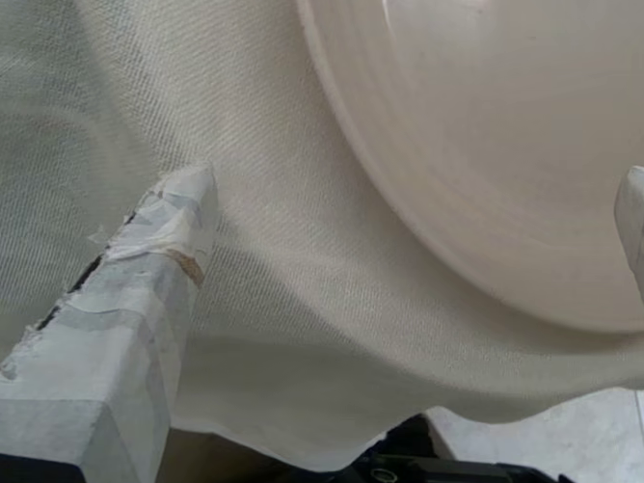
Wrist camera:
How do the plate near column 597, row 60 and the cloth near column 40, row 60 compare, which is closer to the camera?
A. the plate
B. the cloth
B. the cloth

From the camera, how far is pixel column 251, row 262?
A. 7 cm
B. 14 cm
B. 14 cm

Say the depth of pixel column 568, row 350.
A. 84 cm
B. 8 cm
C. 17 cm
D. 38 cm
C. 17 cm

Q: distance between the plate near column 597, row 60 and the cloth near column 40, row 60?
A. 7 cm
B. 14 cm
B. 14 cm

